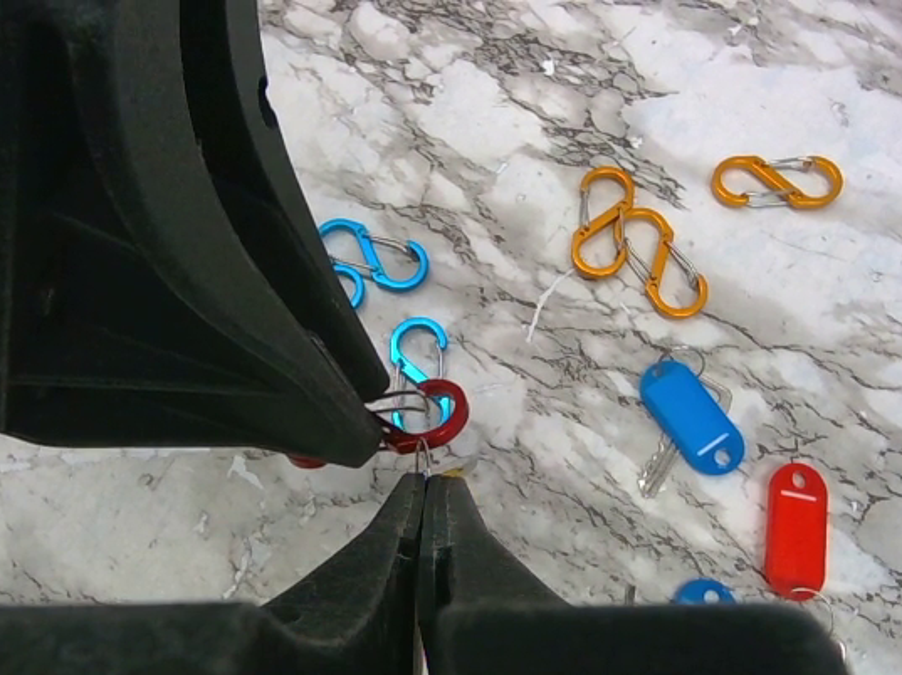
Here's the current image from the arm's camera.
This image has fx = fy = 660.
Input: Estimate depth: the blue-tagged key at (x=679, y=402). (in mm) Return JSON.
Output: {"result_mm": 248}
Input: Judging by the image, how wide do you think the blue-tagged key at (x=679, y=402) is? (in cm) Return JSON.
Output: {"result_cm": 2.2}
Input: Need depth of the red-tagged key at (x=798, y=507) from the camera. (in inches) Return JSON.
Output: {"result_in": 9.2}
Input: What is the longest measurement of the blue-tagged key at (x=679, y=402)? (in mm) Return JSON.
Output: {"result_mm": 48}
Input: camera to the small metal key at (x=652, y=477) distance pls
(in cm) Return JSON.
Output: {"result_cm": 24.6}
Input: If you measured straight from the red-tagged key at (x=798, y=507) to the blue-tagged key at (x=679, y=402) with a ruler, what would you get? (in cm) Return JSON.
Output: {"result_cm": 5.6}
